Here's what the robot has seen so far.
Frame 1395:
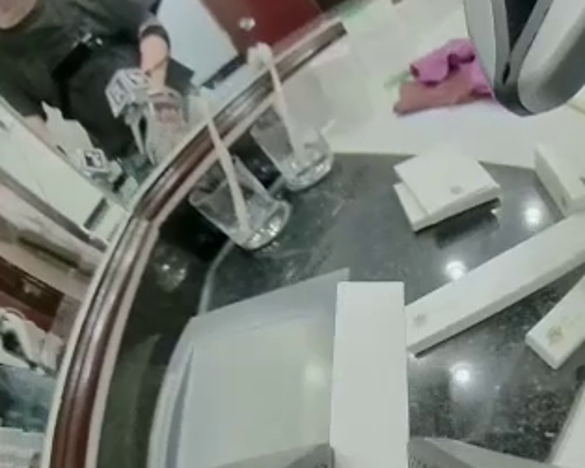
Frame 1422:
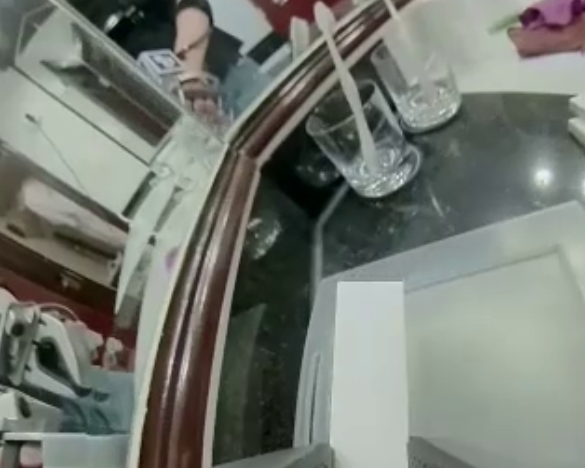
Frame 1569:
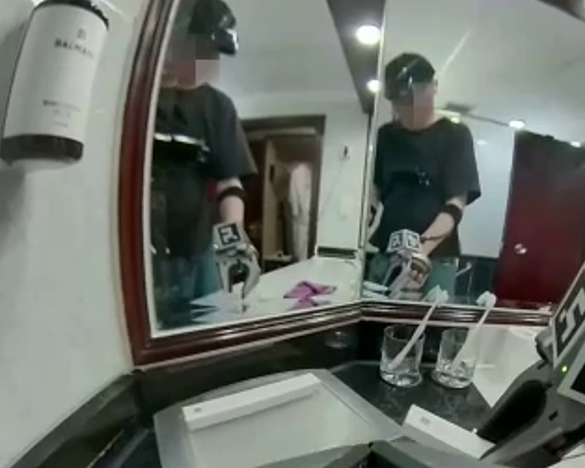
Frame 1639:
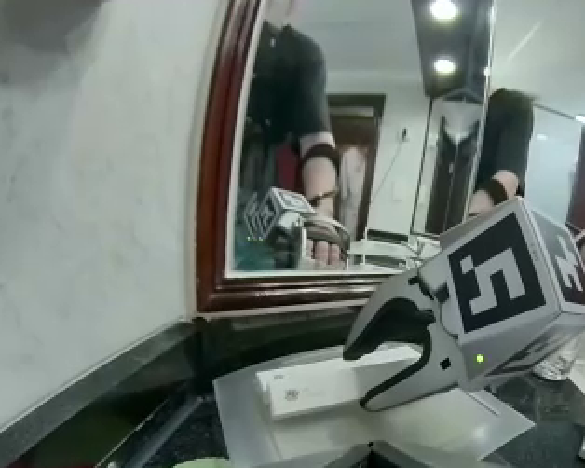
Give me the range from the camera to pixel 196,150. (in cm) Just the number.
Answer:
24.0
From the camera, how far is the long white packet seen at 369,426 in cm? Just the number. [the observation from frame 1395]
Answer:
9.1
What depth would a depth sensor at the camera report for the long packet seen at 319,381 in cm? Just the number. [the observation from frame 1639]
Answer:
22.9
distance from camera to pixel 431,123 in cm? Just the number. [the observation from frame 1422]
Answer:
29.6
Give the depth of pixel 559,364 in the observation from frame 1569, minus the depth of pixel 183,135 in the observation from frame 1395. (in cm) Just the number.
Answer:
-25.0
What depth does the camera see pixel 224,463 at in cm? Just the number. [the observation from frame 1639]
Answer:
18.3
